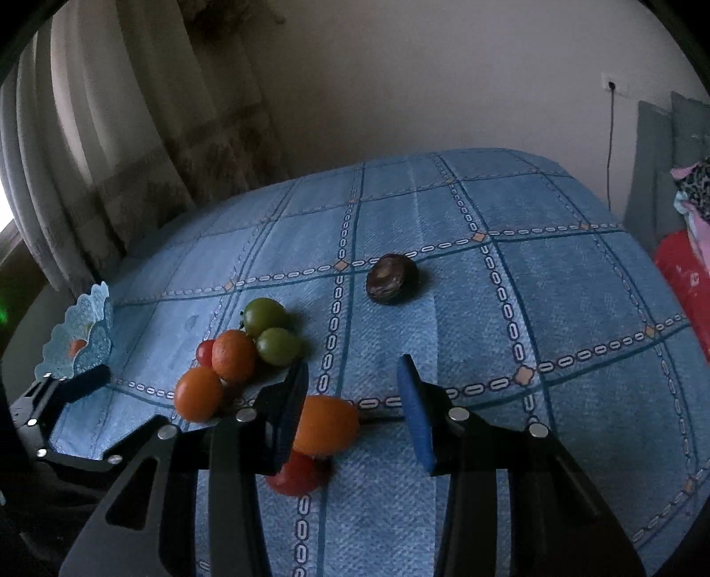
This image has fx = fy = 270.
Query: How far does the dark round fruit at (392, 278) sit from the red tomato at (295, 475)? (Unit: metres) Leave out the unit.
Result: 0.141
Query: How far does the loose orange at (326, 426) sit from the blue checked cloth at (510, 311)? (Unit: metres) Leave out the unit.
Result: 0.139
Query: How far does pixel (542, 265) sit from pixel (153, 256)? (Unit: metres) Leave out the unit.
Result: 0.557
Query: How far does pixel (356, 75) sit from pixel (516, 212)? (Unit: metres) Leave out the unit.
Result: 0.938
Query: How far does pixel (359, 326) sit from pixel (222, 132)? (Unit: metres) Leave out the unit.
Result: 0.783
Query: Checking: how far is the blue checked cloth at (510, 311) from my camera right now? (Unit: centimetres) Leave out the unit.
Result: 16.4
